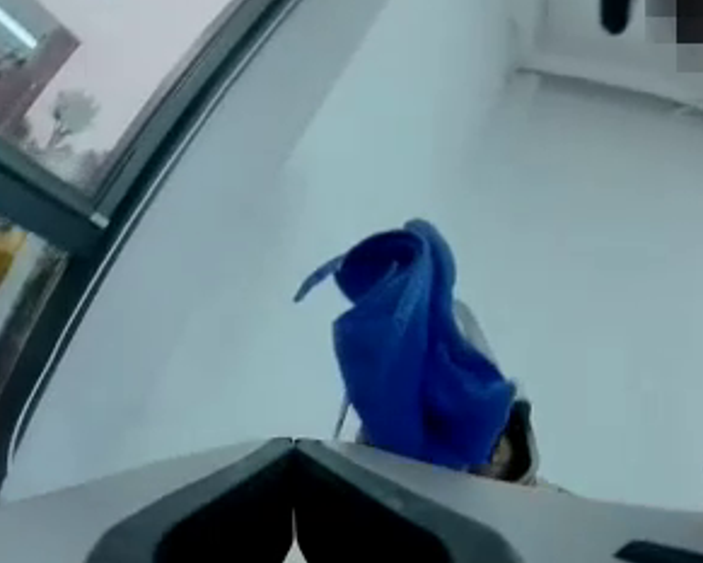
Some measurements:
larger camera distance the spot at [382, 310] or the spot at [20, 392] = the spot at [20, 392]
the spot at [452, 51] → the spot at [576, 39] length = 44.3 inches
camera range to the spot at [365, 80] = 23.2 inches
